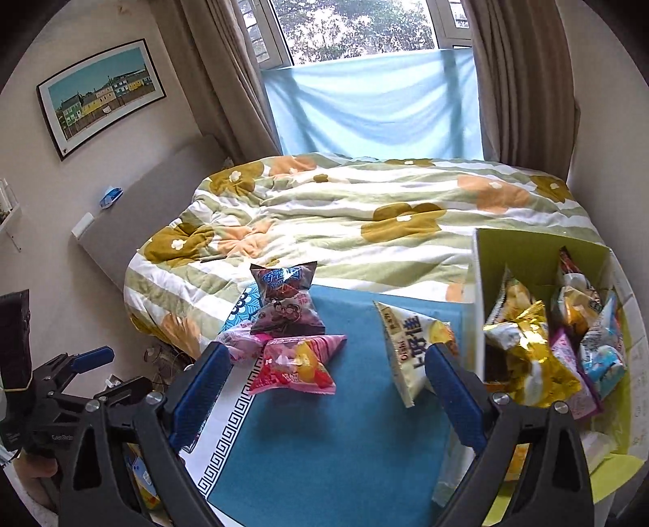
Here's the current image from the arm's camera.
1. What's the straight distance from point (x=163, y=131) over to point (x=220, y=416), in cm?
152.9
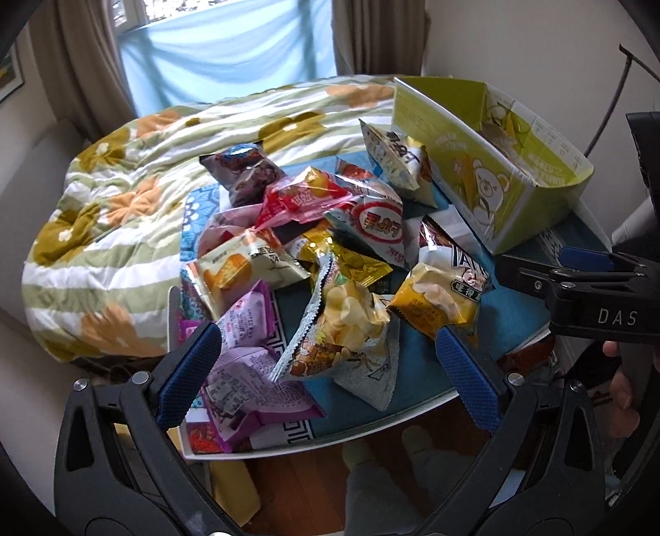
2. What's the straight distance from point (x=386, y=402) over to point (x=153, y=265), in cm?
63.0
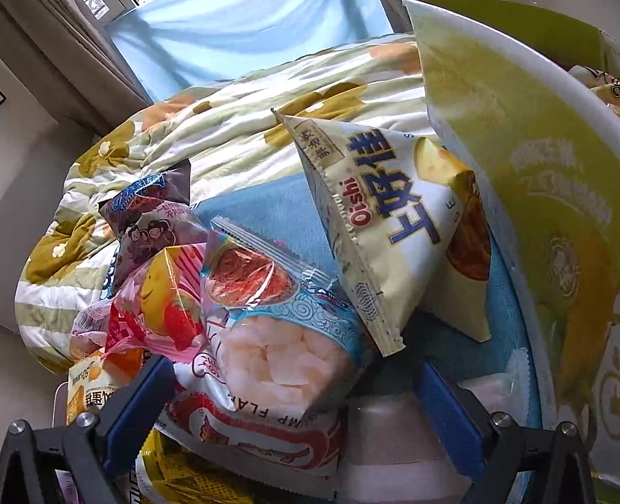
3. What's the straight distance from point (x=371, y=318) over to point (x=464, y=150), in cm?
13.9
